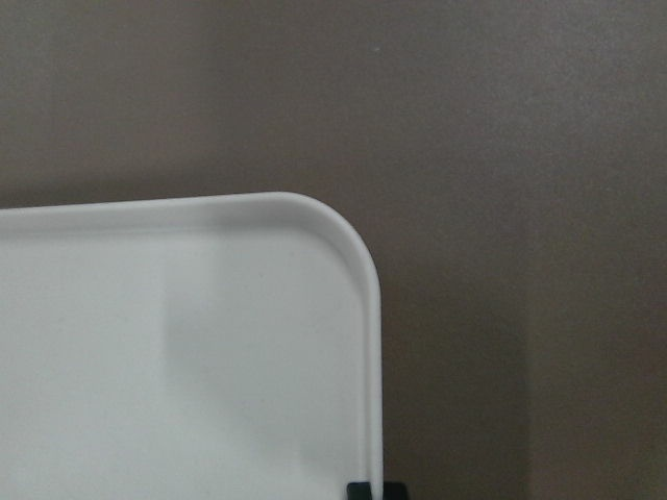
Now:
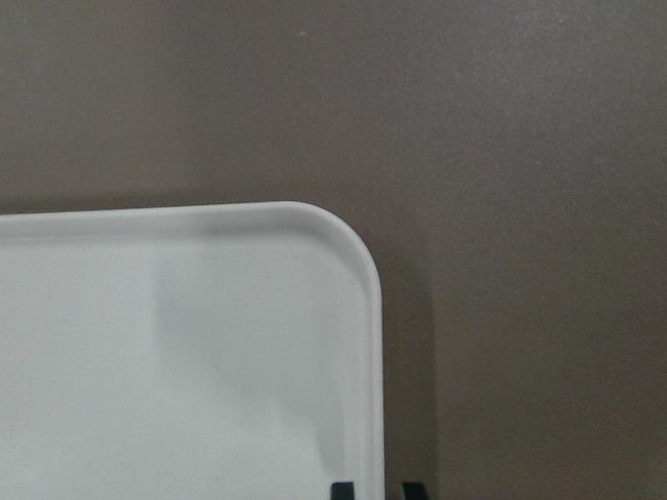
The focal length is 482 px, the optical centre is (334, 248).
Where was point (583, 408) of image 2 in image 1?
[648, 435]
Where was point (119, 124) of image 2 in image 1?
[191, 124]
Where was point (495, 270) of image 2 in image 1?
[564, 290]
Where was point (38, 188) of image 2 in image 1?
[106, 182]
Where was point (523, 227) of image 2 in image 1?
[595, 249]
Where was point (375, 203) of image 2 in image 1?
[445, 216]
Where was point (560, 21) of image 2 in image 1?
[643, 46]
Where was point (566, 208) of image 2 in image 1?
[640, 233]
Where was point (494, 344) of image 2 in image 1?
[559, 364]
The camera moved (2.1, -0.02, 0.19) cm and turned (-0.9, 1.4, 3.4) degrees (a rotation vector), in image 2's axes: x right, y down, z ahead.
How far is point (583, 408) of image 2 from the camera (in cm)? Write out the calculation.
Match in image 1: (648, 435)
Lens distortion: small
With the camera's turn undone = (648, 435) rotated by (0.9, -1.4, -3.4) degrees = (640, 405)
Disparity in x = 640 - 583 = 57 px
Pixels from centre = 640 - 334 = 306 px
Depth = (focal length * move right - pixels from centre * move ahead) / disparity = (482 * 2.1 - 306 * 0.19) / 57 = (1012.2 - 58.14) / 57 = 954.06 / 57 = 16.7 cm
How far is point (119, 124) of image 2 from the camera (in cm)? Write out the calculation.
Match in image 1: (191, 124)
Lens distortion: small
With the camera's turn undone = (191, 124) rotated by (0.9, -1.4, -3.4) degrees = (170, 124)
Disparity in x = 170 - 119 = 51 px
Pixels from centre = 170 - 334 = -164 px
Depth = (focal length * move right - pixels from centre * move ahead) / disparity = (482 * 2.1 - (-164) * 0.19) / 51 = (1012.2 - (-31.16)) / 51 = 1043.36 / 51 = 20.5 cm
